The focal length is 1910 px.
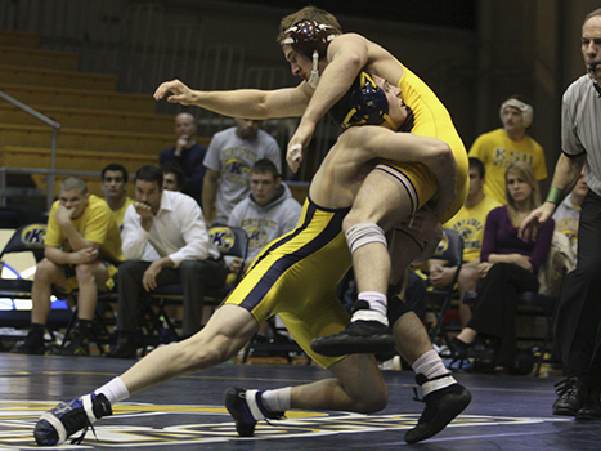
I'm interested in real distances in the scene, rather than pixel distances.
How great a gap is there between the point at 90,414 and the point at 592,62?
113 inches

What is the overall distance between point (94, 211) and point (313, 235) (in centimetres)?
861

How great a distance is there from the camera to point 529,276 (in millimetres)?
12063

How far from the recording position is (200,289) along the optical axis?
43.2ft

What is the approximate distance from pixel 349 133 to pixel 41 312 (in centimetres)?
845

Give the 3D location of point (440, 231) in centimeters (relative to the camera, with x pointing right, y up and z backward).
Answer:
(42, -2, -573)

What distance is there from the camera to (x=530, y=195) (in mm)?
12462

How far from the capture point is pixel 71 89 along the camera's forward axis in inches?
953

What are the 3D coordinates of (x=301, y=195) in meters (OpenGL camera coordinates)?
(0.01, 0.34, -21.73)

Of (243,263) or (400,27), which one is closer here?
(243,263)

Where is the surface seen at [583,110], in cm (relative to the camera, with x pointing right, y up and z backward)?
(108, 44, -728)

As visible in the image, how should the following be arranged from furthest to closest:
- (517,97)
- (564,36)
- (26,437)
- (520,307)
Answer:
(564,36) > (517,97) > (520,307) > (26,437)

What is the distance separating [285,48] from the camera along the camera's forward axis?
5.62m

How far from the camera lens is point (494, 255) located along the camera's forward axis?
1247cm

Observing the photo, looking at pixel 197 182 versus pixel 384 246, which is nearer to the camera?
pixel 384 246

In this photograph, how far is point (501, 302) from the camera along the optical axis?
11860mm

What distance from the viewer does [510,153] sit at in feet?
48.3

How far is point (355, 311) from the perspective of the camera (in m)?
4.93

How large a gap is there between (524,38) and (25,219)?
1463 cm

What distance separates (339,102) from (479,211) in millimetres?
8585

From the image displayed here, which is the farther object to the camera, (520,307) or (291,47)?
(520,307)

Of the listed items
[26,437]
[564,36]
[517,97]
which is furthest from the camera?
[564,36]

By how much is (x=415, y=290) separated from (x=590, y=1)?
15184 millimetres
